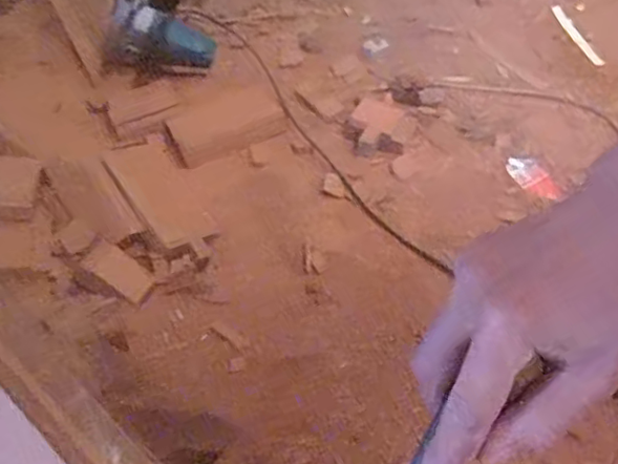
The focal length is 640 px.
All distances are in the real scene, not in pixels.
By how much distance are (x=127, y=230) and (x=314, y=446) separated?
0.508 metres

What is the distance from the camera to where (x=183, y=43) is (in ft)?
4.746

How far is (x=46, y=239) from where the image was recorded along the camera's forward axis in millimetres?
1122

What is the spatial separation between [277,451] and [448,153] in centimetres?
69.8

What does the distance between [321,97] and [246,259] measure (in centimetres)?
46.2

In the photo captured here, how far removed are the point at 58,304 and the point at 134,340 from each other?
5.52 inches

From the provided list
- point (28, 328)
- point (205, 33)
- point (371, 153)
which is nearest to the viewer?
point (28, 328)

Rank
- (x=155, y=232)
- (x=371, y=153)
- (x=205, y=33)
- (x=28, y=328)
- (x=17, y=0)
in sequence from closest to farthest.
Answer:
(x=28, y=328), (x=155, y=232), (x=371, y=153), (x=205, y=33), (x=17, y=0)

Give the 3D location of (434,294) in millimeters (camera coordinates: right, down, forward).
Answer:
(227, 112, 1145)

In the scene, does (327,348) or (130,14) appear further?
(130,14)

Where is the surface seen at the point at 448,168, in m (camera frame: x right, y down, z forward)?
(0.288, -0.131, 1.309)

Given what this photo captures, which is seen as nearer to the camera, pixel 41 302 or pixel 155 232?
pixel 41 302

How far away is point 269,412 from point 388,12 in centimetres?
108.4

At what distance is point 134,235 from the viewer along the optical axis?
116.4cm

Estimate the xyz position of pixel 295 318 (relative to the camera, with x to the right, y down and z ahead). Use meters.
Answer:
(-0.024, 0.155, 1.138)

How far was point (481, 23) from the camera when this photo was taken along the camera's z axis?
5.292ft

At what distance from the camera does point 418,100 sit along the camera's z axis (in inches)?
55.82

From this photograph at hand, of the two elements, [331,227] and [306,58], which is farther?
[306,58]

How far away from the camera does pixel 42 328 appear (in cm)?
102.2

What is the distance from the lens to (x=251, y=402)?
103.8cm

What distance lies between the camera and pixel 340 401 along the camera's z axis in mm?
1053

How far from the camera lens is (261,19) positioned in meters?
1.638

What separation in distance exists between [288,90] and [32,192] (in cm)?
58.8
